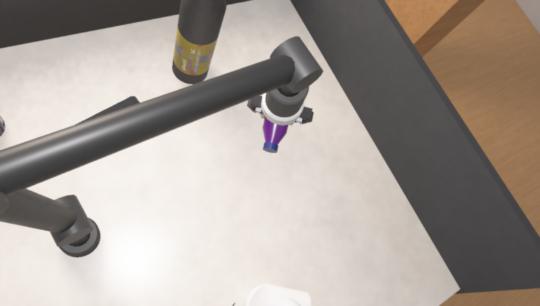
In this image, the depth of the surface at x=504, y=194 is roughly 769 mm.
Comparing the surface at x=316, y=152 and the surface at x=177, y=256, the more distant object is the surface at x=316, y=152.
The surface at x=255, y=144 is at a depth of 932 mm.
